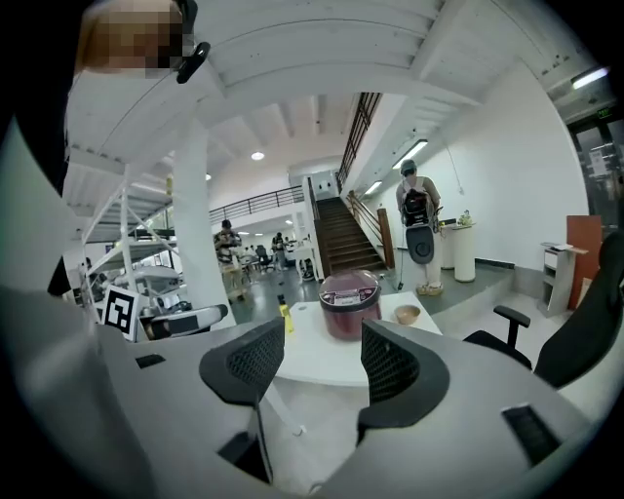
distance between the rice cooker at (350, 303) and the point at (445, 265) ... 2.59 m
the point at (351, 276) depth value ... 0.64 m
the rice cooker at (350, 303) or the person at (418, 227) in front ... The rice cooker
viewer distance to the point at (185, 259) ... 0.96 m
